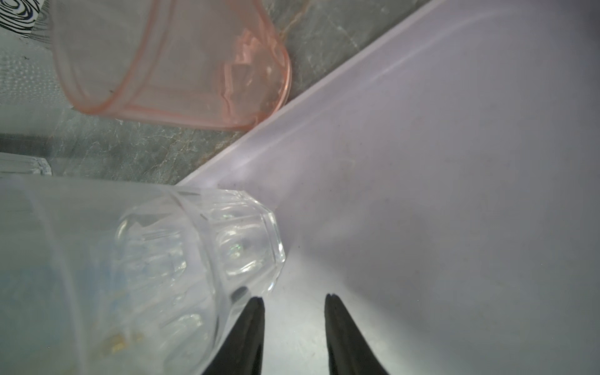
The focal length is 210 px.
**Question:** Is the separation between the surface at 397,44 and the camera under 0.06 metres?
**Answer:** No.

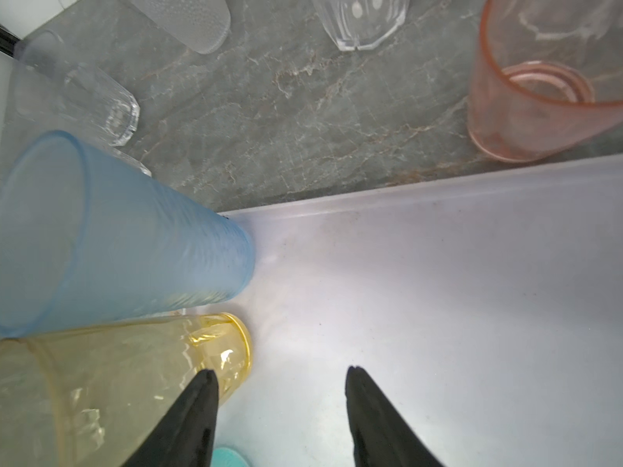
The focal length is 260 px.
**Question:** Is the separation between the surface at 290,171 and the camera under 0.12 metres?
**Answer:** No.

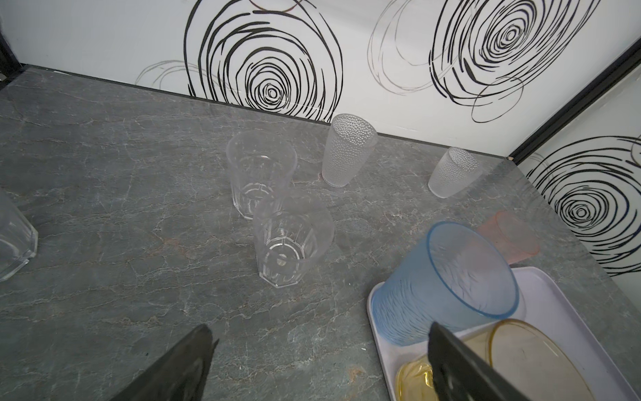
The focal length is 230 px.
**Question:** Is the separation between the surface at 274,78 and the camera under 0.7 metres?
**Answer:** Yes.

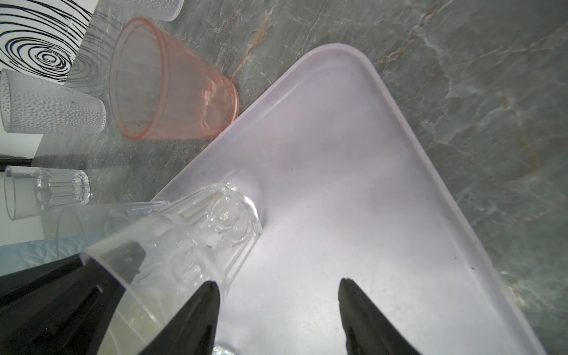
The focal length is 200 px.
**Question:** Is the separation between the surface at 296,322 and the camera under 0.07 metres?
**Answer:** No.

